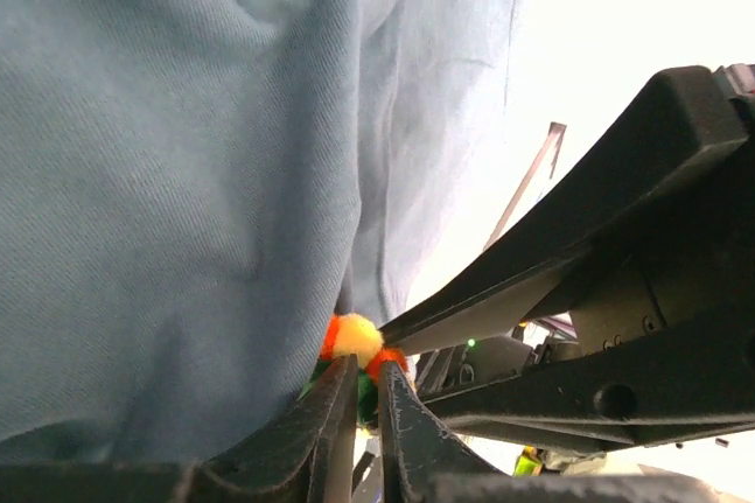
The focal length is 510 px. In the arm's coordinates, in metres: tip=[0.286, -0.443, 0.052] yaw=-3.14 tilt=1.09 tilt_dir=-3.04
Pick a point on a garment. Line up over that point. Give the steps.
Garment: at (169, 156)
Spot straight below the gripper: (368, 365)
Error right in the picture: about -0.022 m
Error up in the picture: about 0.070 m
Picture right, in the arm's axes = (cos(yaw), sin(yaw)) = (cos(-3.14), sin(-3.14)) = (-1.000, -0.002)
Picture up, in the arm's axes = (-sin(yaw), cos(yaw)) = (0.002, -1.000)
Move = error right * picture right + error up * picture up = -0.022 * (-1.000, -0.002) + 0.070 * (0.002, -1.000) = (0.022, -0.070) m
Target = tip + move = (0.286, -0.443) + (0.022, -0.070) = (0.308, -0.513) m
Length of the move = sqrt(0.022^2 + (-0.070)^2) = 0.073 m
Already lined up (within 0.02 m)? 0.073 >= 0.02, so no
